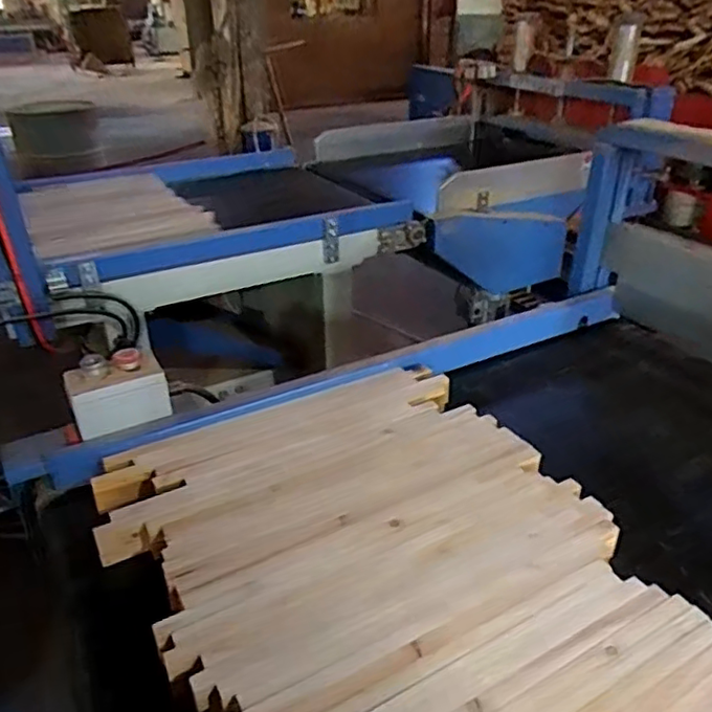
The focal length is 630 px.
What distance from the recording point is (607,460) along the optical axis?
89.5 centimetres

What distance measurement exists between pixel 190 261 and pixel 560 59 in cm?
175.3

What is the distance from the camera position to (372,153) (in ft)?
8.358

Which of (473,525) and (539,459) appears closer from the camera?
(473,525)

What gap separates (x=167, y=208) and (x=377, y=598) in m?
1.485

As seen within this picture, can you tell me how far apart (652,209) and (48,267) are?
6.574 ft

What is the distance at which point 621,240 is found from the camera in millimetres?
1253

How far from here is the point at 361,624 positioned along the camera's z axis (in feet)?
2.056

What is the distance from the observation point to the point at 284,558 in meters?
0.704

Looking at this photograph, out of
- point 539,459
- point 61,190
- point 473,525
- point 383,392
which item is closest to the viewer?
point 473,525

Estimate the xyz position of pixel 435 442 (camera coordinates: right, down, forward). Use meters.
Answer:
(0.110, 0.120, 0.881)

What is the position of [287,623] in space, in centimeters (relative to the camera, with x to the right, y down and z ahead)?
(-6.8, 26.7, 63.0)

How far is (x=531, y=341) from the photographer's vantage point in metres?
1.199

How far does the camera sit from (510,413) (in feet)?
3.264

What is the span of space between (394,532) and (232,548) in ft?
0.608

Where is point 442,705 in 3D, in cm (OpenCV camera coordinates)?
(7.7, 30.9, 55.9)

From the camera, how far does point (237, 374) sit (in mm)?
2107

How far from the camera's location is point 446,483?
2.625 feet

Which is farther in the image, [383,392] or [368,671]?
[383,392]

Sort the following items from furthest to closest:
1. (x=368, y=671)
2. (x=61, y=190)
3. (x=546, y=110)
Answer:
(x=546, y=110)
(x=61, y=190)
(x=368, y=671)

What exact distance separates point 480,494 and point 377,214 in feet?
3.699

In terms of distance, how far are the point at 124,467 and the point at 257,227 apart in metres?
0.927
